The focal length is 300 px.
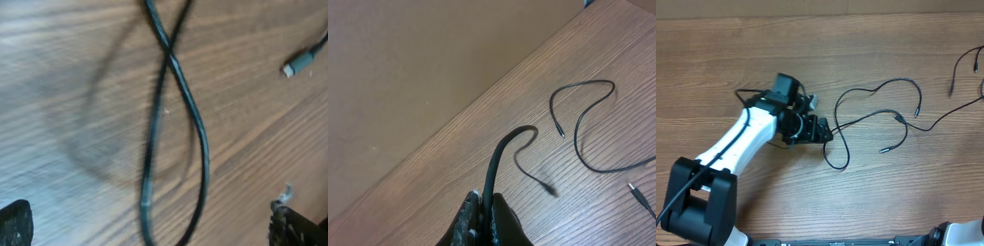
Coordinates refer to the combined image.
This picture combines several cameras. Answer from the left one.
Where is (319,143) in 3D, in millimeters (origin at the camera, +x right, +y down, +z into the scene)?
(167, 22, 329)

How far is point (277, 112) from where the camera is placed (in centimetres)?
25.9

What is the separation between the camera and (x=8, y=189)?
0.14 m

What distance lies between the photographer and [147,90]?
0.568 feet

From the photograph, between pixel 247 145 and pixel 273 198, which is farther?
pixel 273 198

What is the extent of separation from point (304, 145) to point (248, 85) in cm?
12.5

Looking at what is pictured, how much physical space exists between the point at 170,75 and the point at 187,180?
82mm

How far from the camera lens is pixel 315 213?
0.38 metres

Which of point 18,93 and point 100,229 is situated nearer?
point 18,93

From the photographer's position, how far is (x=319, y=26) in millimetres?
255

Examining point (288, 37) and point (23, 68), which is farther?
point (288, 37)

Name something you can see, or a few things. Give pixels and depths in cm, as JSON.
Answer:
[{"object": "silver-tipped plug", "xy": [299, 64], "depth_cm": 25.2}]

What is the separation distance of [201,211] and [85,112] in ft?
0.44

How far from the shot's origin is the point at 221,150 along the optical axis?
0.23m

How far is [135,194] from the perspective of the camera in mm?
194

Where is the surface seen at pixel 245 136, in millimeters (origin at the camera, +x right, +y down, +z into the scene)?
(65, 11, 244)

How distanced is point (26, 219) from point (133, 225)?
0.12 meters

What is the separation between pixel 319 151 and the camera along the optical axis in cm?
33.3
